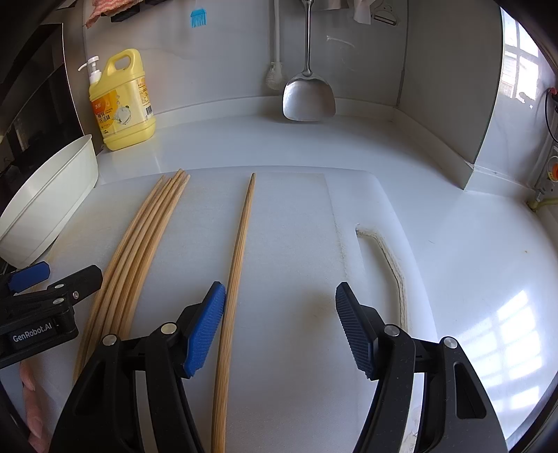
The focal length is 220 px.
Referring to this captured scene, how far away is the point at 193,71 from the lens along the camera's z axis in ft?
1.06

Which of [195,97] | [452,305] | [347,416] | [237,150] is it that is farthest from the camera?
[195,97]

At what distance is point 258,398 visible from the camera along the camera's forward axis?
8.7cm

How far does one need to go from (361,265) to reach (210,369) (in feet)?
0.38

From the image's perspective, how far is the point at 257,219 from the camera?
17.0 centimetres

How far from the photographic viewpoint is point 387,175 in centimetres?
23.6

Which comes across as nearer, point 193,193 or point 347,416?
point 347,416

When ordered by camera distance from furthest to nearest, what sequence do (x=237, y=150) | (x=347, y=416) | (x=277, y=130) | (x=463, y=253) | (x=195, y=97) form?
1. (x=195, y=97)
2. (x=277, y=130)
3. (x=237, y=150)
4. (x=463, y=253)
5. (x=347, y=416)

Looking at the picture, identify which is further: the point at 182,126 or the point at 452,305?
the point at 182,126

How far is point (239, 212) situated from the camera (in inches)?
6.90

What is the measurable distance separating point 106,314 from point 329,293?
15.5 centimetres

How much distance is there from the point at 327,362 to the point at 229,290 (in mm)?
72

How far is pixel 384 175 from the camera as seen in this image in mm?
236

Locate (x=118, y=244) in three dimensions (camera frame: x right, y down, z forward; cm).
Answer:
(-14.7, 0.6, 15.5)

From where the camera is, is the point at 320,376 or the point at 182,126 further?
the point at 182,126

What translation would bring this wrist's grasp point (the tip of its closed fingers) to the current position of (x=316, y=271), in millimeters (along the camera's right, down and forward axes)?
(22, -15, 9)

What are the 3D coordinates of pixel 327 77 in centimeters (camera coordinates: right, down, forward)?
(9.8, -33.3, 34.7)

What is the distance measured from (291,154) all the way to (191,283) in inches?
7.91

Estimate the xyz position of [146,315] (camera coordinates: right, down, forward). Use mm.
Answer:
(-88, 51, 114)

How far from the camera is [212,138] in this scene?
31.3 centimetres

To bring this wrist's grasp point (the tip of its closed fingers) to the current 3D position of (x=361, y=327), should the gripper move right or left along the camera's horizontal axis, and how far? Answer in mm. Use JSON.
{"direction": "right", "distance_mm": 31}

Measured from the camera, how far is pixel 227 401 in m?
0.08

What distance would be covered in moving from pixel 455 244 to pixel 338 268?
0.14m

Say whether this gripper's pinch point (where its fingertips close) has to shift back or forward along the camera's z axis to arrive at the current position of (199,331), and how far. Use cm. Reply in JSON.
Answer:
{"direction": "back", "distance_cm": 5.1}

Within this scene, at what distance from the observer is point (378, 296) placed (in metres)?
0.13

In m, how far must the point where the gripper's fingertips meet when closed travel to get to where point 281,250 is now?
0.03

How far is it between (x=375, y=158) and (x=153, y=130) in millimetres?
440
